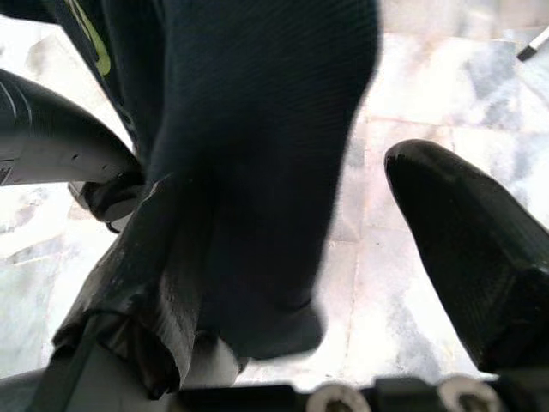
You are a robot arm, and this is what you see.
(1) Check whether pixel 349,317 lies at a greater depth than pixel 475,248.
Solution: yes
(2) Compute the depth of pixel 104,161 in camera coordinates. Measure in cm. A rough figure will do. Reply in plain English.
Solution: Along the camera's viewing axis, pixel 104,161 is 36 cm out.
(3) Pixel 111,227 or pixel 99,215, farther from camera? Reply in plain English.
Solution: In terms of distance to the camera, between pixel 111,227 and pixel 99,215 the larger belongs to pixel 111,227.
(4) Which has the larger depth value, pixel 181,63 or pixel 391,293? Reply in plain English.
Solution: For pixel 181,63 versus pixel 391,293, the deeper object is pixel 391,293.
